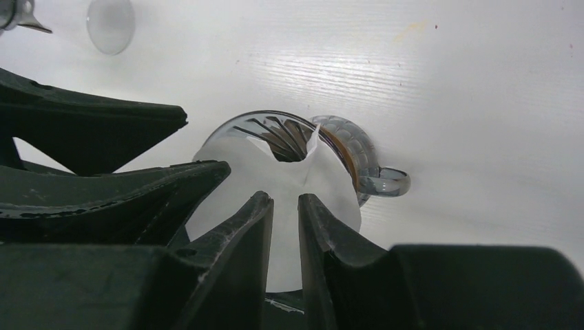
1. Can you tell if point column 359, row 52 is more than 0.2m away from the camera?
Yes.
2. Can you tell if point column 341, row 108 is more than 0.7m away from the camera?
No.
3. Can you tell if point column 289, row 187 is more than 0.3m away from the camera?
No.
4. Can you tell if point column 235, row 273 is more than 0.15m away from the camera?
No.
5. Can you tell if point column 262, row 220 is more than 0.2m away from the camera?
No.
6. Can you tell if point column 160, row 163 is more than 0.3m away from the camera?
Yes.
